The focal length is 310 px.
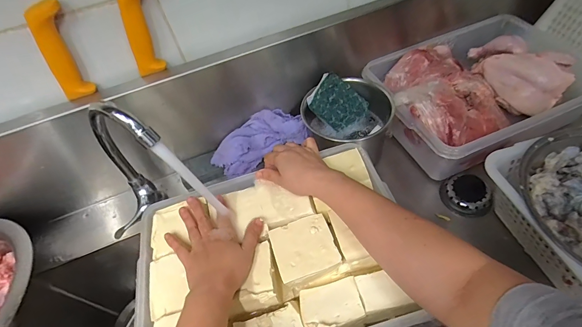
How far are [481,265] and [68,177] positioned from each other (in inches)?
26.98

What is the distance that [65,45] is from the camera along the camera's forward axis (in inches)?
17.01

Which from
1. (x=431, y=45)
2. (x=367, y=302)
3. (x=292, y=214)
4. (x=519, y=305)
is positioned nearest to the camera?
(x=519, y=305)

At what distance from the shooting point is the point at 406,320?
338 millimetres

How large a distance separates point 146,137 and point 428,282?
13.54 inches

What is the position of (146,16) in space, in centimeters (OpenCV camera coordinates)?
(-20.2, -20.5, 44.6)

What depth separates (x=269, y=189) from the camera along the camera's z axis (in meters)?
0.468

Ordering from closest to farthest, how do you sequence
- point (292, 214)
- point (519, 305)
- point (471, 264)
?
point (519, 305) → point (471, 264) → point (292, 214)

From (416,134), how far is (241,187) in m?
0.301

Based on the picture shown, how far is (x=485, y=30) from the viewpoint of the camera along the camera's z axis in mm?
654

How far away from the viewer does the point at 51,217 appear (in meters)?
0.598

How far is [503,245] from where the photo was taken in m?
0.473

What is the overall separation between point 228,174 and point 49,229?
345 millimetres

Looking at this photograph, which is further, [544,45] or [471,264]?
[544,45]

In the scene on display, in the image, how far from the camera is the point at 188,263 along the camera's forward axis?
40.4 centimetres

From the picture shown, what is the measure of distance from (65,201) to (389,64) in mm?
684

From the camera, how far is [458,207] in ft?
1.641

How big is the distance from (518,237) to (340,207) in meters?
0.293

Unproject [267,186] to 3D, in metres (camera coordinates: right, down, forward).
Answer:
(-0.035, 0.035, 0.472)

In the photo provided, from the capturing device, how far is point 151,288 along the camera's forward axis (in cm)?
41.5

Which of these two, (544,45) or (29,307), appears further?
(544,45)

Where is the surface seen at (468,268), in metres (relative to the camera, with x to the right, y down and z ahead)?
(0.168, 0.099, 0.291)

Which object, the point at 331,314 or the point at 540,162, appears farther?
the point at 540,162
